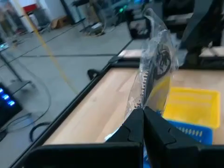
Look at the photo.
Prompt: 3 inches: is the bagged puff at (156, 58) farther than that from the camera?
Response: yes

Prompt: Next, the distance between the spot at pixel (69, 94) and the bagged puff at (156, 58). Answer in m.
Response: 2.333

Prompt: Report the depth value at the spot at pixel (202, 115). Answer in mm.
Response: 363

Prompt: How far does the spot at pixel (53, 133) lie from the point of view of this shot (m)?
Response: 0.491

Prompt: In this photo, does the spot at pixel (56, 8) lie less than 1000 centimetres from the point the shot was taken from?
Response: yes

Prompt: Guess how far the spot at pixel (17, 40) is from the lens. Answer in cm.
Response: 627.8

